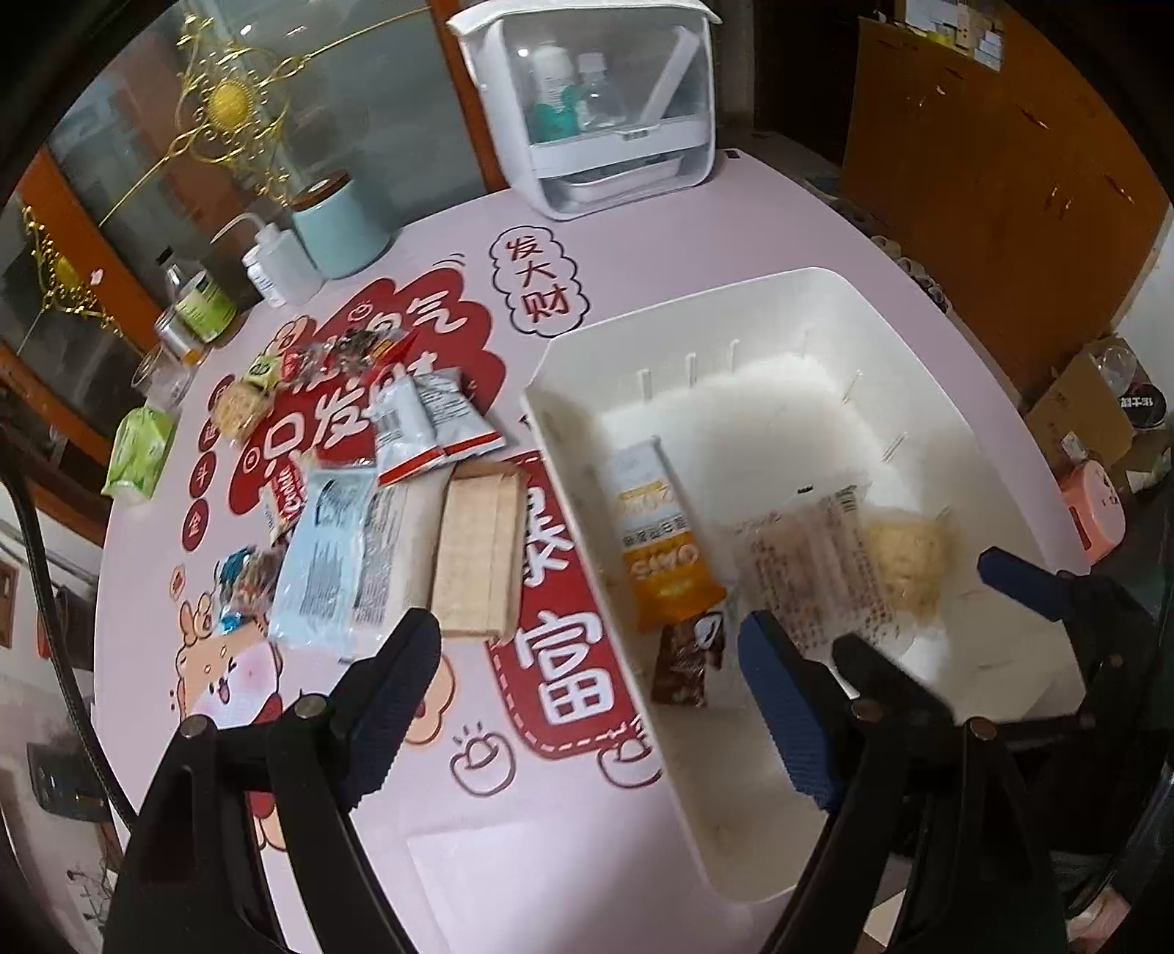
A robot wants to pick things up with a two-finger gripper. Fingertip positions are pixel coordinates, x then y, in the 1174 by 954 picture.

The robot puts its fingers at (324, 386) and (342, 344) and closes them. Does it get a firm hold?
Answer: Yes

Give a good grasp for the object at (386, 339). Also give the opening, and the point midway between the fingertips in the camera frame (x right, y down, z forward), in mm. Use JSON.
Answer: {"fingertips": [[342, 387], [368, 327]], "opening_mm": 86, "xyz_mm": [-239, -148, 412]}

